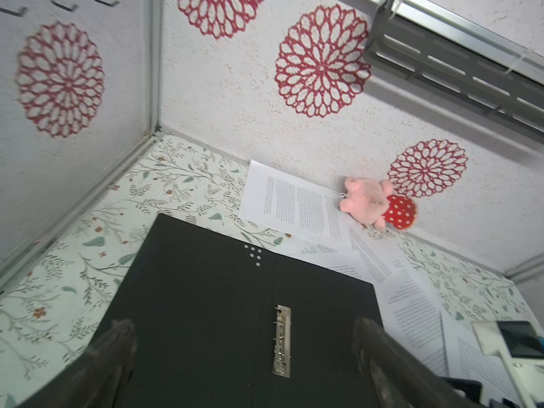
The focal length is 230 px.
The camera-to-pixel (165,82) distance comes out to 22.8 inches.
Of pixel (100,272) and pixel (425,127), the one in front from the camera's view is pixel (100,272).
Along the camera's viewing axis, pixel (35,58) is 11.1 inches out.
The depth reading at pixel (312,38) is 19.2 inches.
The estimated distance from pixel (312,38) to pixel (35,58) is 18.9 inches.
